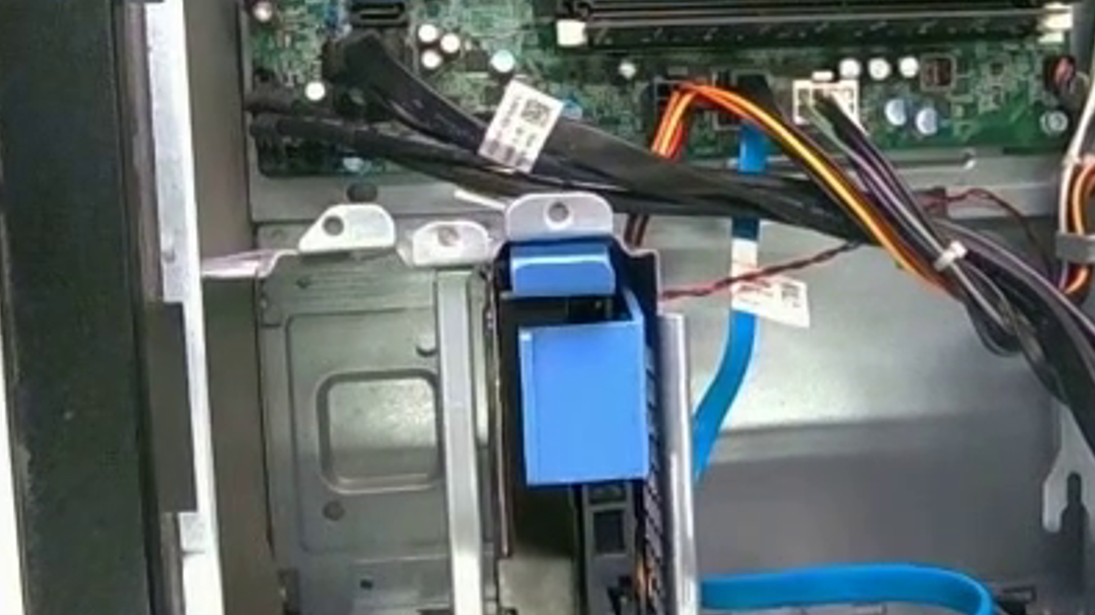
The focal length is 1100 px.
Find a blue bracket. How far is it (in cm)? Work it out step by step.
Pixel: (583, 369)
Edge pixels: (571, 239), (594, 484)
Apparent size = √((594 - 571)² + (484 - 239)²) = 246 px
Actual size ≈ 4.1 cm
Distance = focal length × actual size / apparent size = 1100 × 4.1 / 246 = 18.3 cm
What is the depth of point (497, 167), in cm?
25.8
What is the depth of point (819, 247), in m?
0.29
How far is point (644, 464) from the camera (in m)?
0.18
